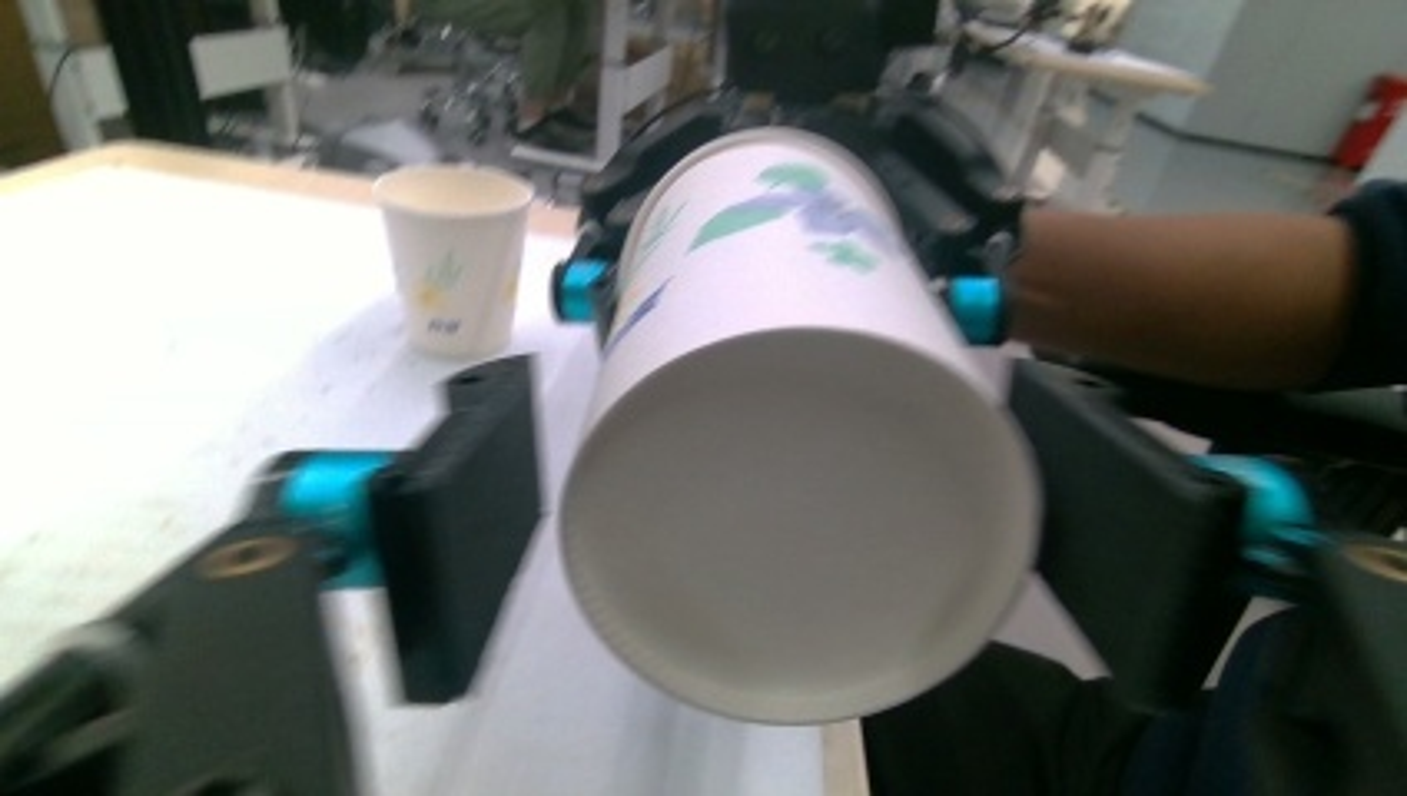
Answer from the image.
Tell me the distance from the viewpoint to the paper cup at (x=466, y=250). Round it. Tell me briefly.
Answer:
The paper cup at (x=466, y=250) lies at roughly 0.33 metres from the camera.
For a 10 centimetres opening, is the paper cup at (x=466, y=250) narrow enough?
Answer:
Yes
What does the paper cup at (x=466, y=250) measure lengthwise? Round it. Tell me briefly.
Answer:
The maximum extent of the paper cup at (x=466, y=250) is roughly 0.10 metres.
